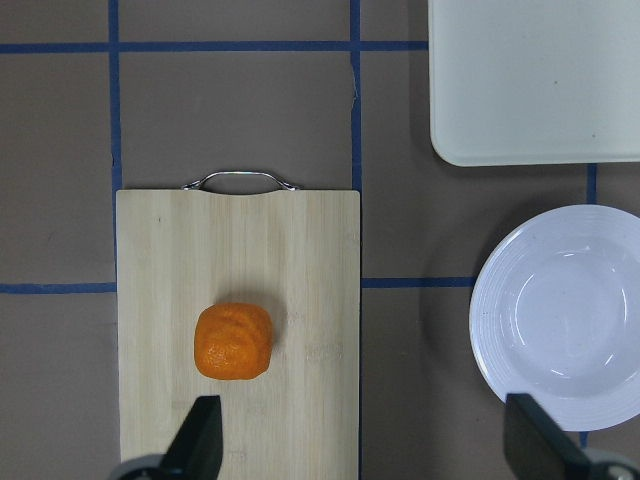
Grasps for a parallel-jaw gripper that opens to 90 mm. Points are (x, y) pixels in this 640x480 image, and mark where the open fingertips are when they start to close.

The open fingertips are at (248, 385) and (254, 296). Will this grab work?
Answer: Yes

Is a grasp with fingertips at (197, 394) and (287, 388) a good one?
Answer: No

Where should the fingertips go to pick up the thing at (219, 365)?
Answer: [[187, 338], [282, 339]]

